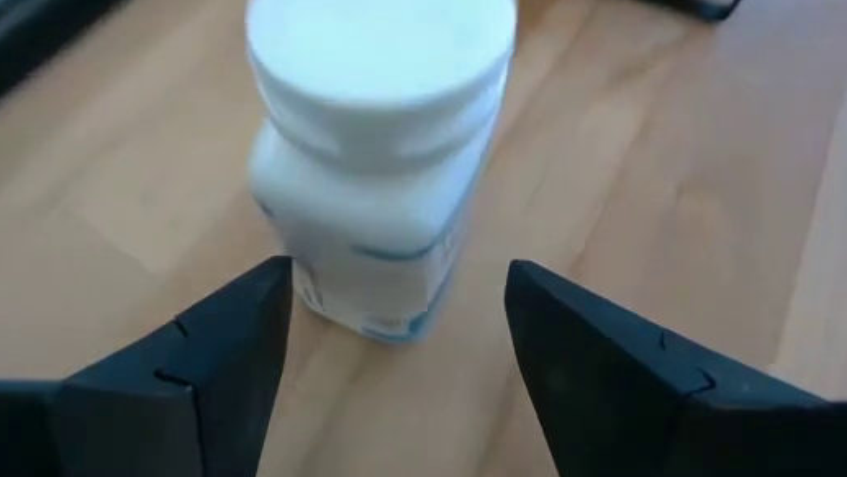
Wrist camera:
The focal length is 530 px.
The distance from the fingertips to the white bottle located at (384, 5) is 0.055 meters.
